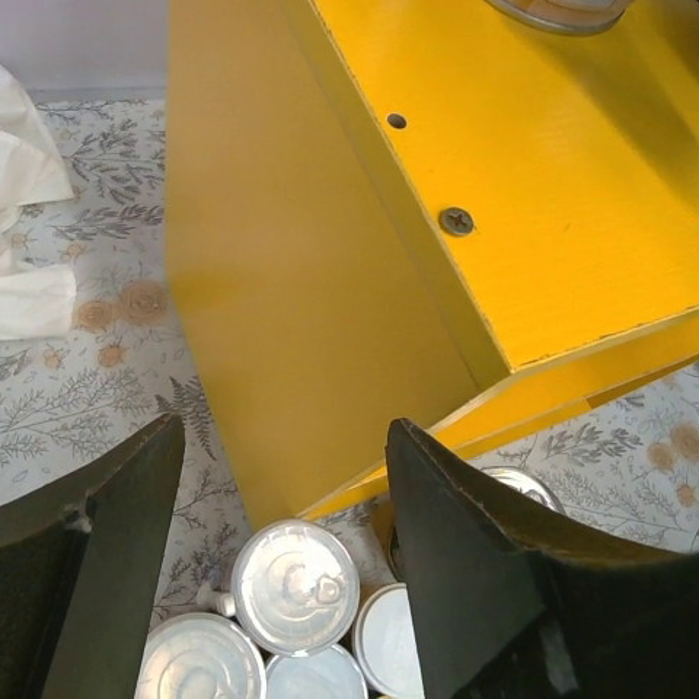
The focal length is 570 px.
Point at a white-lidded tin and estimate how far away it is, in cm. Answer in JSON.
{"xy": [293, 581], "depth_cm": 28.8}
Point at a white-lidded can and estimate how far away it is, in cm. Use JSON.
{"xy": [383, 632], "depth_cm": 35.0}
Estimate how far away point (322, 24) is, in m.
0.15
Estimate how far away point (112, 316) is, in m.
0.47
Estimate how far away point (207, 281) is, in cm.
34.7
